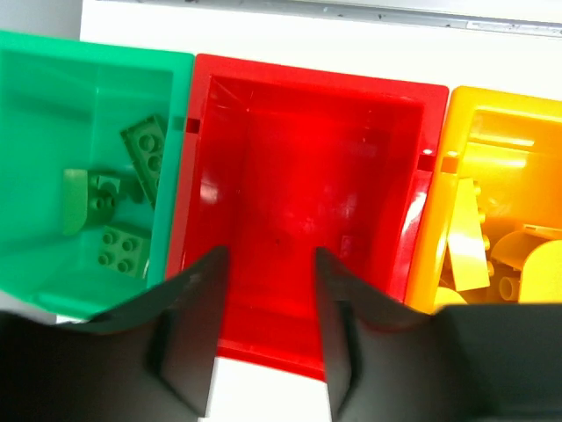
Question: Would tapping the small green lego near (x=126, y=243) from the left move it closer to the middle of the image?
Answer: Yes

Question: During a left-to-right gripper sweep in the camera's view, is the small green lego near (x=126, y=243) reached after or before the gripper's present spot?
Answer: Before

